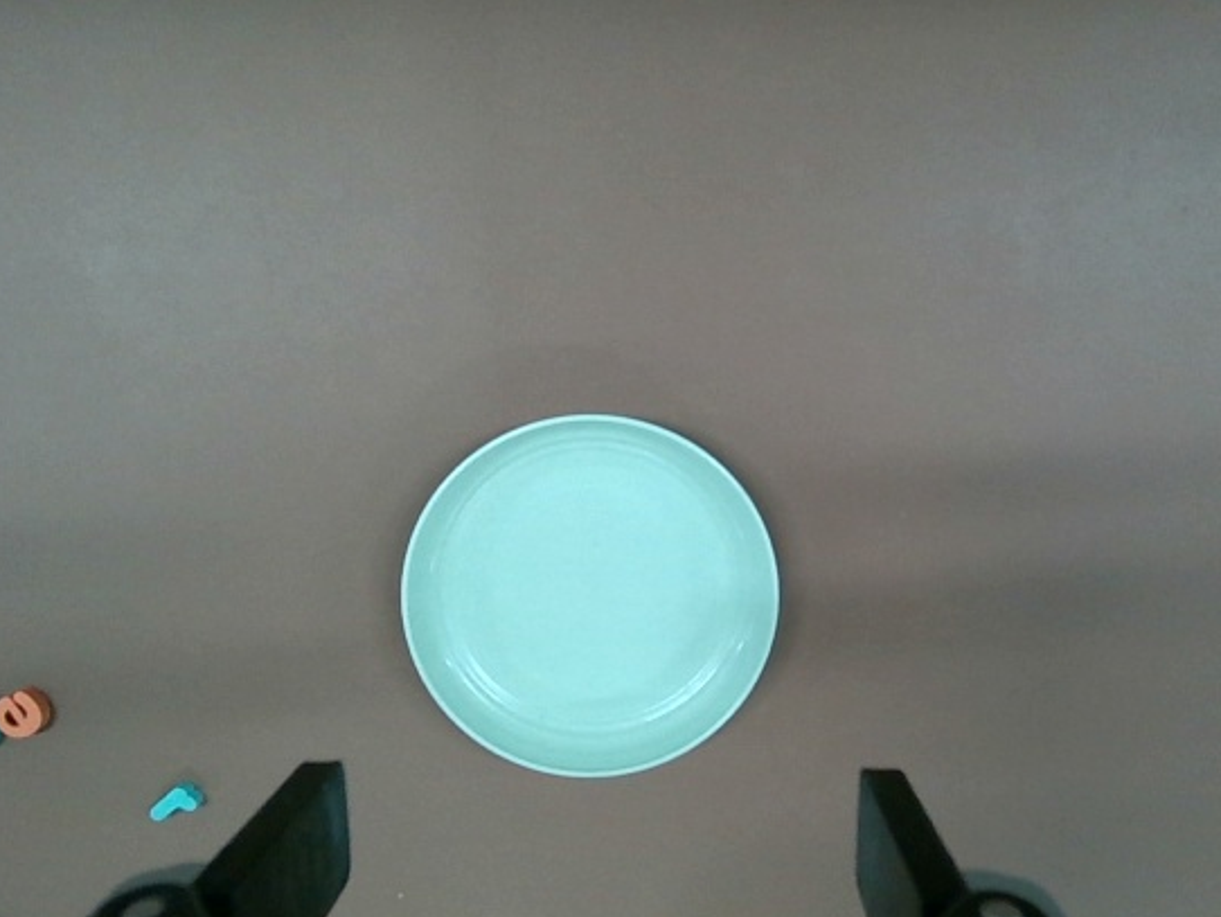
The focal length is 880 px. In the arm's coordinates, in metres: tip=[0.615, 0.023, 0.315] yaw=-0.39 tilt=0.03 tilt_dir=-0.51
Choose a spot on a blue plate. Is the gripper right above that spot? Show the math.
Blue plate: pixel (589, 568)
Spot straight below the gripper: (625, 511)
Offset right in the image ≈ -0.020 m
Offset up in the image ≈ -0.032 m
Image right, in the arm's axes = (cos(yaw), sin(yaw)) = (cos(-0.39), sin(-0.39)) = (0.925, -0.380)
Image up, in the arm's axes = (-sin(yaw), cos(yaw)) = (0.380, 0.925)
Move = offset right · image right + offset up · image up = -0.020 · (0.925, -0.380) + (-0.032) · (0.380, 0.925) = (-0.031, -0.022) m
Goal = tip + move = (0.615, 0.023) + (-0.031, -0.022) = (0.584, 0.001) m
Length of the move = √((-0.031)² + (-0.022)²) = 0.038 m
Lined up (within 0.02 m)? 0.038 ≥ 0.02, so no
